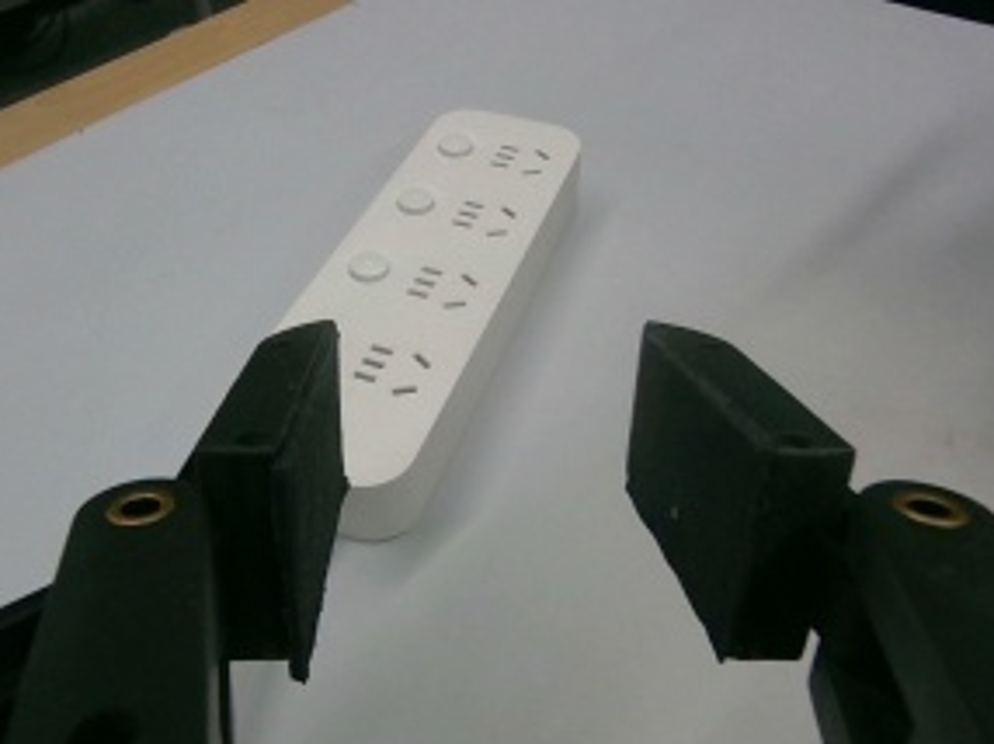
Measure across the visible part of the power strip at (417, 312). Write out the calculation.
Real size ≈ 7.2 cm
Opposite edges: (326, 267), (500, 354)
Size in pixels = √((500 - 326)² + (354 - 267)²) = 195 px
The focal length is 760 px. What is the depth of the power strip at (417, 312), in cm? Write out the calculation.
Depth = focal length · real size / size in pixels = 760 · 7.2 / 195 = 28.1 cm
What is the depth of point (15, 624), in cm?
7.3
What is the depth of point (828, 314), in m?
0.298
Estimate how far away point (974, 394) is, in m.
0.270
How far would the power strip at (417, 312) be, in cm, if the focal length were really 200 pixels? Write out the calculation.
Depth = focal length · real size / size in pixels = 200 · 7.2 / 195 = 7.4 cm
